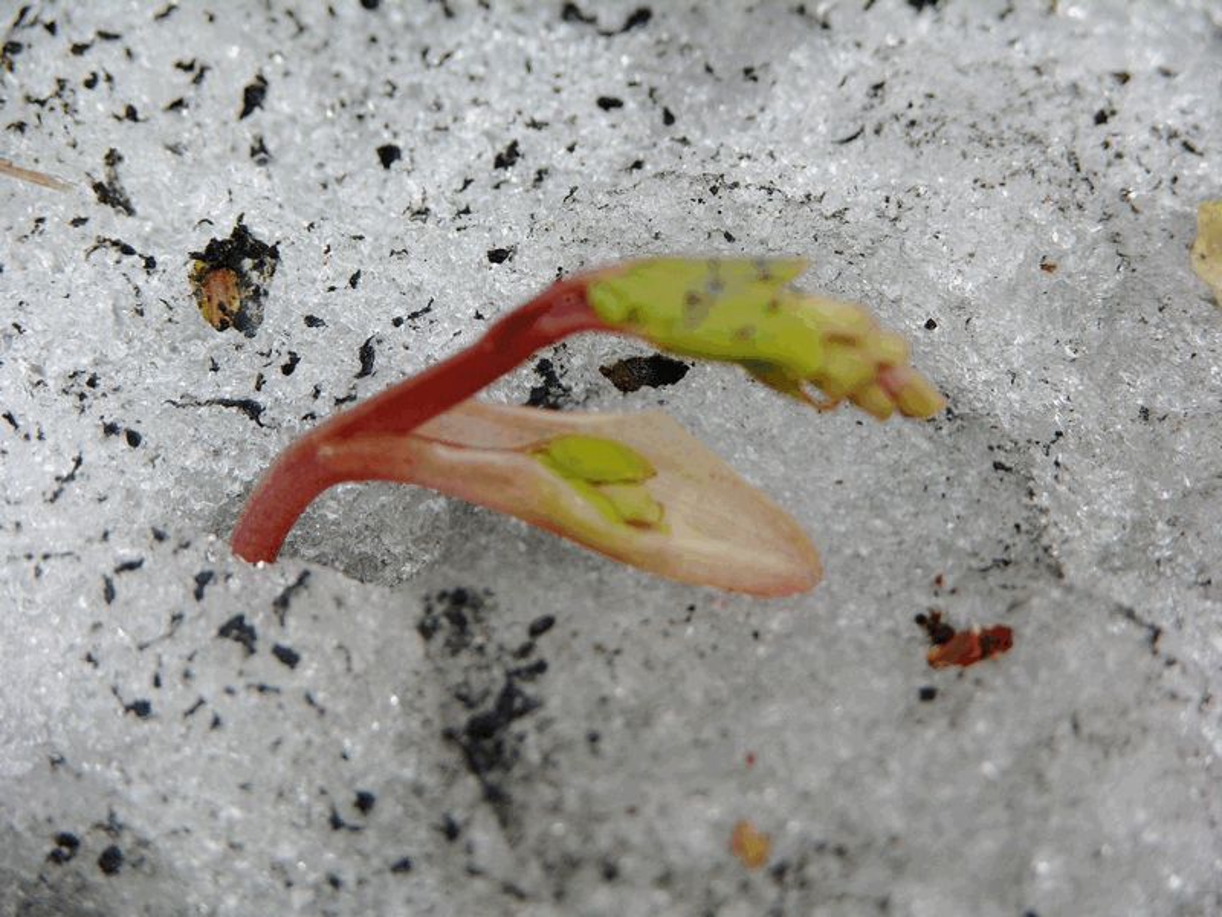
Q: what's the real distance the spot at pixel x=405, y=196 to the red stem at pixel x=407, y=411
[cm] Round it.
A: about 2 cm
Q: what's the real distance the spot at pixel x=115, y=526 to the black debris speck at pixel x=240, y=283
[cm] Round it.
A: about 2 cm
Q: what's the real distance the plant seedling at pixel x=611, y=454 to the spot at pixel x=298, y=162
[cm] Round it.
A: about 3 cm
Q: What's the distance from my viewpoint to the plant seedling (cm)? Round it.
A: about 10 cm
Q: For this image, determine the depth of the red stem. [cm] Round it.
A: about 10 cm
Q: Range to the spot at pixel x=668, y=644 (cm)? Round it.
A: about 10 cm
